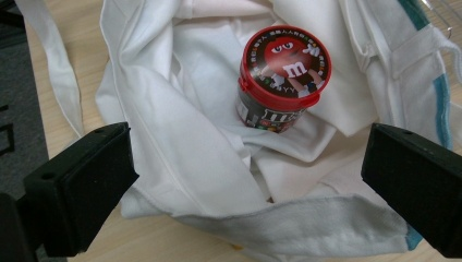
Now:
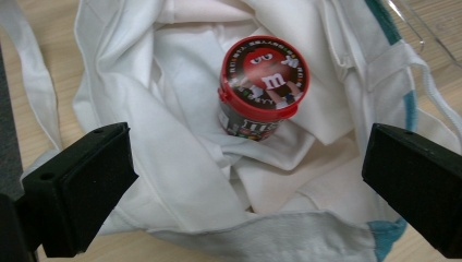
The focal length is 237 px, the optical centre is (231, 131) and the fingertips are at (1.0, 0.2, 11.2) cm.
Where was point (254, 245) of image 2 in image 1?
[279, 230]
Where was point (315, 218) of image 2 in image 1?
[342, 203]
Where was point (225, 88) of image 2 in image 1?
[245, 78]
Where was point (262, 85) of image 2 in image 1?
[283, 74]
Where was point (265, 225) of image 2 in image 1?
[290, 210]
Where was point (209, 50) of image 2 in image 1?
[227, 44]
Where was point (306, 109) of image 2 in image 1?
[326, 101]
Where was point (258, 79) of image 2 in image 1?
[279, 68]
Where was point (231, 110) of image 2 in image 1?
[252, 100]
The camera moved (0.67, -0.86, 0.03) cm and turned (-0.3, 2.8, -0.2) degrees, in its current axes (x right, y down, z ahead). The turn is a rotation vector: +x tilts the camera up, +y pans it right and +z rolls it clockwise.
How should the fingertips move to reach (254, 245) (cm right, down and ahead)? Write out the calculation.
Match in image 1: (279, 230)
Lens distortion: small
Corrected for the turn = (279, 230) rotated by (0.3, -2.8, 0.2) degrees = (267, 228)
Disparity in y = 228 - 245 = -17 px
Pixels from centre = 228 - 131 = 97 px
Depth = (focal length * move down - pixels from centre * move ahead) / disparity = (237 * (-0.86) - 97 * 0.03) / (-17) = (-203.82 - 2.91) / (-17) = -206.73 / (-17) = 12.2 cm
Right of the camera = (x - centre x) * depth / focal length = (254 - 231) * 12.2 / 237 = 1.2 cm
Down from the camera = (y - centre y) * depth / focal length = (245 - 131) * 12.2 / 237 = 5.9 cm
Offset = (right, down, depth) - fingertips = (1.2, 5.9, 12.2) - (1.0, 0.2, 11.2) = (0.2, 5.7, 1.0) cm
Between the fingers? no
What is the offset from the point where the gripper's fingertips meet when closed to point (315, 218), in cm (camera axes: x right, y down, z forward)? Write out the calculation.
Match in image 1: (342, 203)
Lens distortion: small
Corrected for the turn = (342, 203) rotated by (0.3, -2.8, 0.2) degrees = (328, 200)
Disparity in y = 200 - 218 = -18 px
Pixels from centre = 200 - 131 = 69 px
Depth = (focal length * move down - pixels from centre * move ahead) / disparity = (237 * (-0.86) - 69 * 0.03) / (-18) = (-203.82 - 2.07) / (-18) = -205.89 / (-18) = 11.4 cm
Right of the camera = (x - centre x) * depth / focal length = (315 - 231) * 11.4 / 237 = 4.0 cm
Down from the camera = (y - centre y) * depth / focal length = (218 - 131) * 11.4 / 237 = 4.2 cm
Offset = (right, down, depth) - fingertips = (4.0, 4.2, 11.4) - (1.0, 0.2, 11.2) = (3.0, 4.0, 0.2) cm
Between the fingers? no
